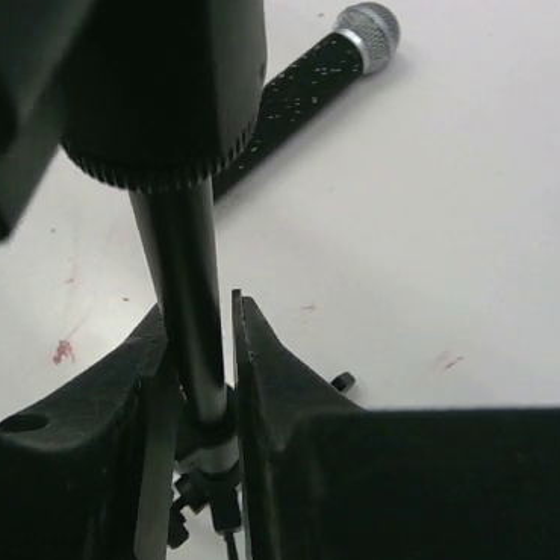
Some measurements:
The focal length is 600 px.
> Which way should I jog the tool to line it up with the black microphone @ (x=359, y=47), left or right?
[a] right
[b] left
a
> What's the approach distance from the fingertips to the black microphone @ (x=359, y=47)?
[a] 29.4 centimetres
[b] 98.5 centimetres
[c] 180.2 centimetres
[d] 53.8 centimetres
a
